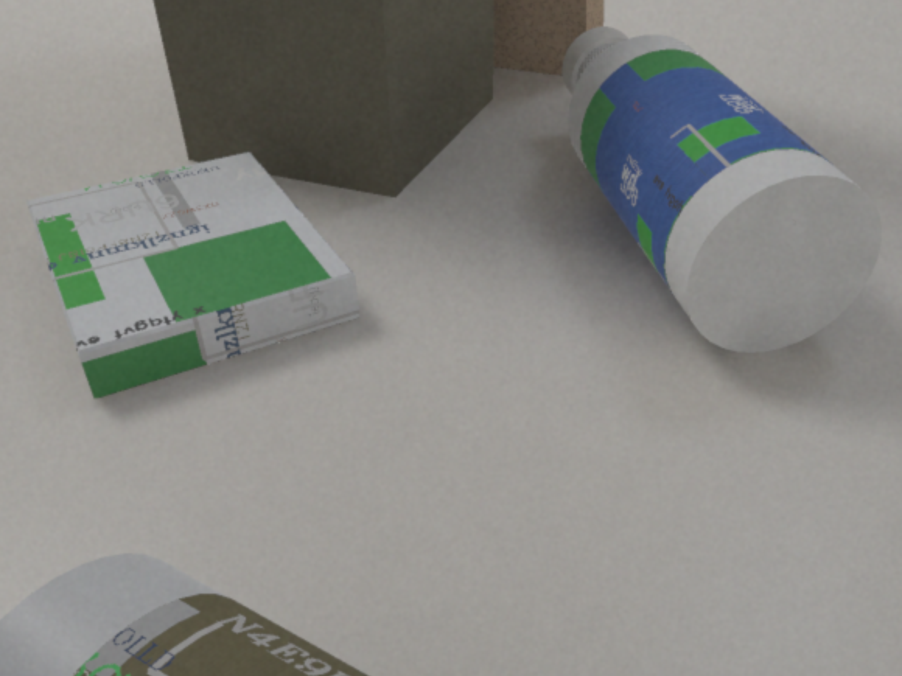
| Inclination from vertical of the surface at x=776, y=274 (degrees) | 0 |
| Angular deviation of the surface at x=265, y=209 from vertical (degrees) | 90 |
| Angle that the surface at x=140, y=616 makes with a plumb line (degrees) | 71 |
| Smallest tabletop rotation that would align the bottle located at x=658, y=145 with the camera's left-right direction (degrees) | 80 |
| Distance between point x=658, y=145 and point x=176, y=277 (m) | 0.140 |
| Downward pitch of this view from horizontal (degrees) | 36 |
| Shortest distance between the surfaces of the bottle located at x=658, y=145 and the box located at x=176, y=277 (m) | 0.082 |
